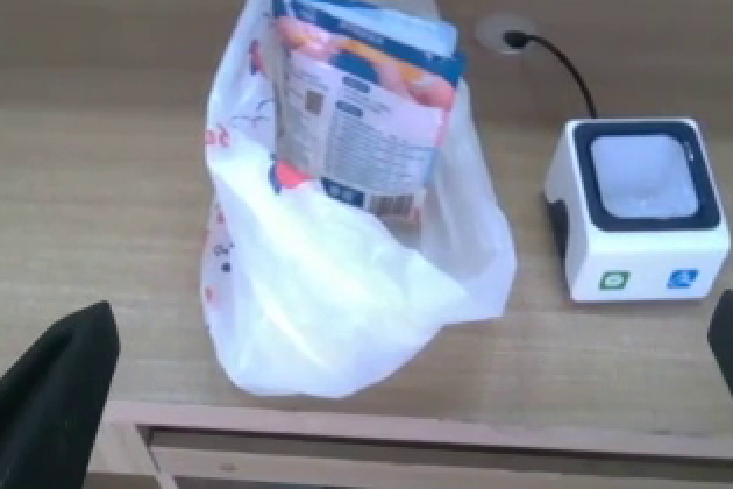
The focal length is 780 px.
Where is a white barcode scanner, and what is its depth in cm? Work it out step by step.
Position in the image: (636, 213)
Endpoints: (637, 119), (637, 299)
Size in pixels = 299 − 119 = 180 px
True size ≈ 11.6 cm
Distance = focal length × true size ÷ size in pixels = 780 × 11.6 ÷ 180 = 50.3 cm
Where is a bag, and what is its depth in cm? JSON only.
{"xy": [331, 292], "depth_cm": 37.8}
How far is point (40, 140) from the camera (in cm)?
57.9
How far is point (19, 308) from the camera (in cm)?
49.1
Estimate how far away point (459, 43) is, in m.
0.645
